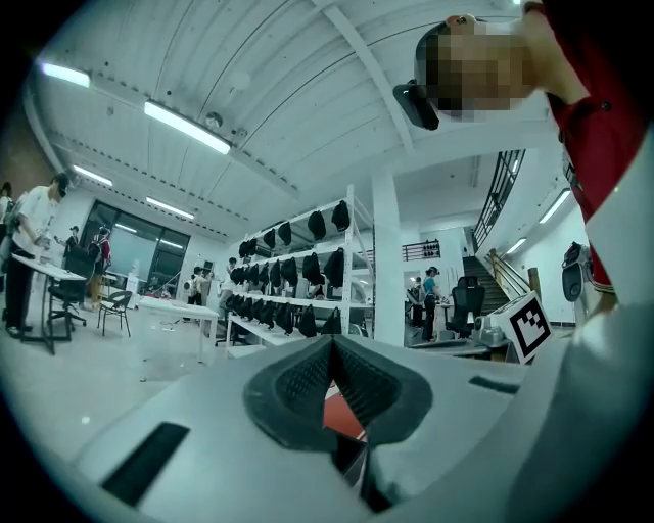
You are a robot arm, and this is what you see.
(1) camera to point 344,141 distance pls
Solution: 66.7in.
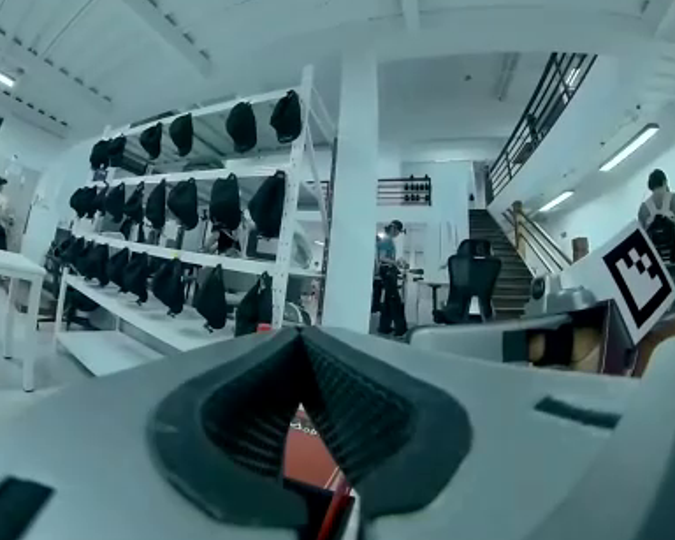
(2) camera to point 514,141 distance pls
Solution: 195.4in.
